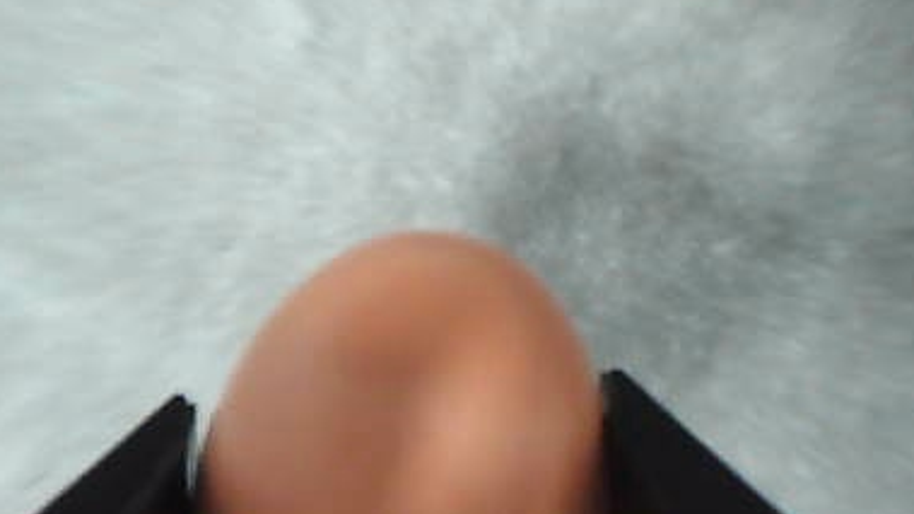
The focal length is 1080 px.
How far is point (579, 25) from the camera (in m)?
0.18
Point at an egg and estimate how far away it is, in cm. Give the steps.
Position in the image: (401, 486)
Edges: (198, 487), (601, 487)
Size in the image = 601 − 198 = 403 px
Real size ≈ 3.9 cm
Depth = focal length × real size / size in the image = 1080 × 3.9 / 403 = 10.5 cm
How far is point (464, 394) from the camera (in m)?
0.10
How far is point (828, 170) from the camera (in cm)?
16.8
